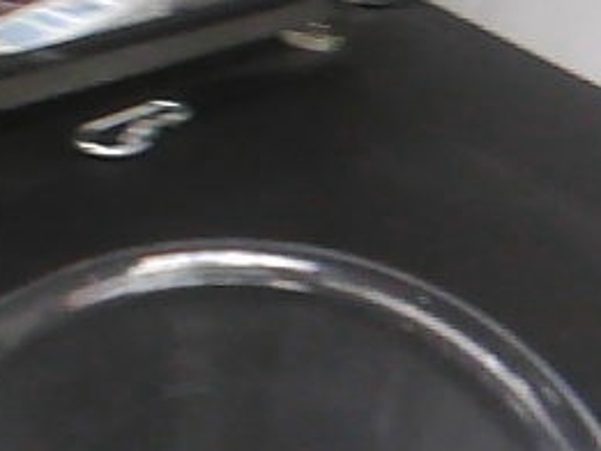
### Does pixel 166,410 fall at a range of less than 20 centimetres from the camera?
Yes.

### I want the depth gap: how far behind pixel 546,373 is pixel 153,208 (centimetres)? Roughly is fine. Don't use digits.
Sixty-nine centimetres.

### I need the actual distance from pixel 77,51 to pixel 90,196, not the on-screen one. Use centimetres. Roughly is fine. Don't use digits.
Eleven centimetres.

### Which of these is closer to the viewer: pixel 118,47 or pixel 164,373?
Pixel 164,373.

